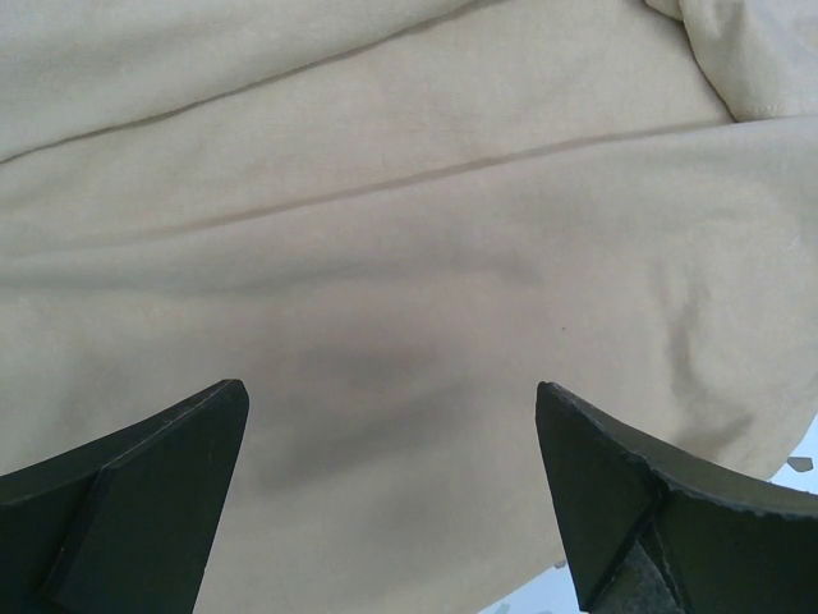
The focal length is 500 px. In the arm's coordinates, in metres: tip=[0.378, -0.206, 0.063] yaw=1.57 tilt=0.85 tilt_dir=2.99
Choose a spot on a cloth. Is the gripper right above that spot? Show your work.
Cloth: pixel (754, 45)
Where the gripper would land: (373, 372)
Gap right in the image ≈ 0.168 m
Gap up in the image ≈ 0.143 m
Image right, in the arm's axes = (cos(yaw), sin(yaw)) = (cos(1.57), sin(1.57)) = (0.001, 1.000)
Image up, in the arm's axes = (-sin(yaw), cos(yaw)) = (-1.000, 0.001)
Move = gap right · image right + gap up · image up = 0.168 · (0.001, 1.000) + 0.143 · (-1.000, 0.001) = (-0.143, 0.168) m
Goal = tip + move = (0.378, -0.206) + (-0.143, 0.168) = (0.235, -0.038) m
Length of the move = √((-0.143)² + 0.168²) = 0.221 m
Lined up (within 0.02 m)? 0.221 ≥ 0.02, so no
